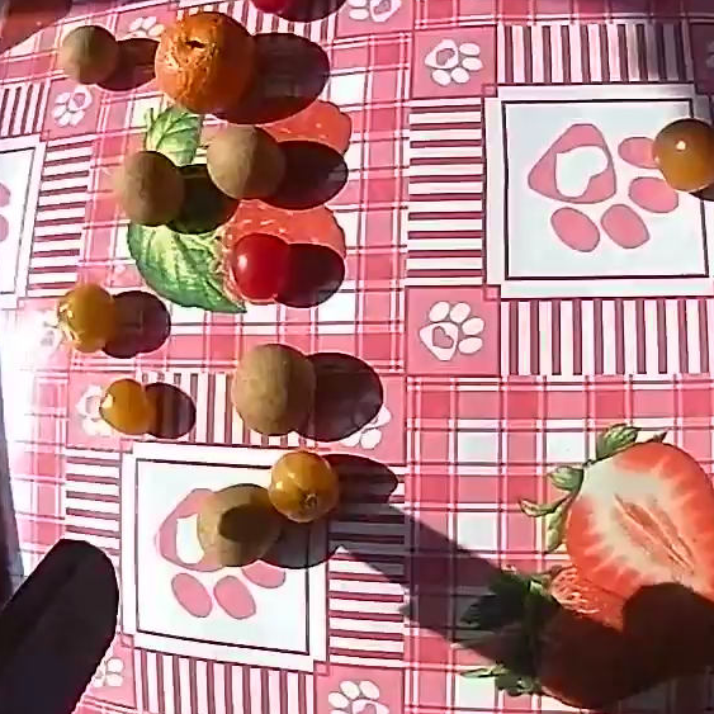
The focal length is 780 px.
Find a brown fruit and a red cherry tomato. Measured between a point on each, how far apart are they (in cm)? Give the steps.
Brown fruit: pixel (273, 377), depth: about 23.2 cm
Red cherry tomato: pixel (259, 263), depth: about 24.4 cm
Difference across the image: about 3.6 cm
Depth difference = 24.4 - 23.2 = 1.2 cm
Straight-line distance = sqrt(difference across the image^2 + depth difference^2) = sqrt(3.6^2 + 1.2^2) = 3.8 cm
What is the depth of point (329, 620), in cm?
23.8
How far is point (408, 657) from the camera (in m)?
0.232
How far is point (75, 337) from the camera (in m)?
0.250
